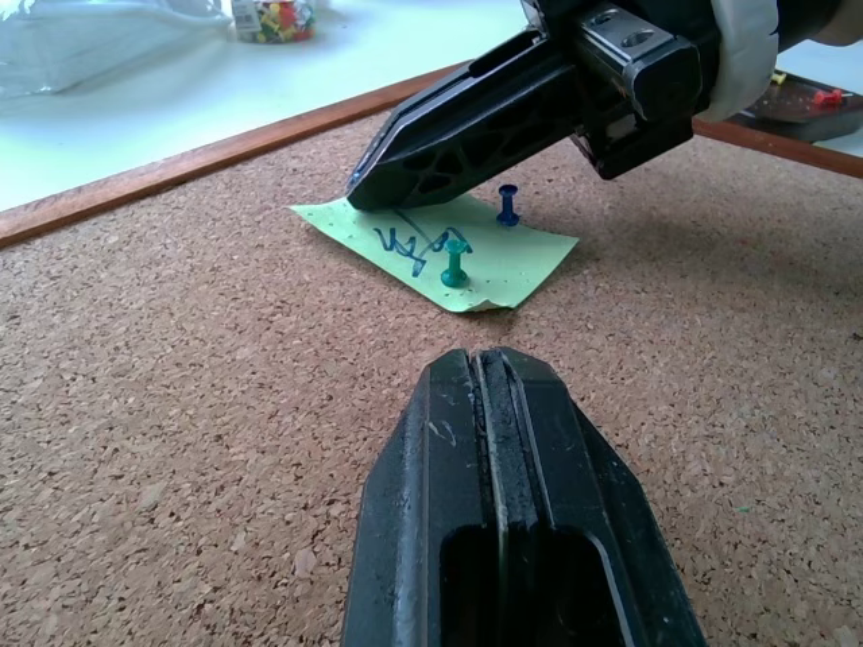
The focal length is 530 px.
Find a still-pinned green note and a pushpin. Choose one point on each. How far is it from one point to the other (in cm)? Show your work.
Still-pinned green note: pixel (507, 262), depth ~ 16.0 cm
Pushpin: pixel (453, 276), depth ~ 15.0 cm
Gap across the image ~ 1.8 cm
Depth gap = 16.0 - 15.0 = 1.0 cm
Straight-line distance = sqrt(gap across the image**2 + depth gap**2) = sqrt(1.8**2 + 1.0**2) = 2.1 cm
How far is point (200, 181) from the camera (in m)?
0.194
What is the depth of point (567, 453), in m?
0.066
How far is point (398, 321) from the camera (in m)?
0.139
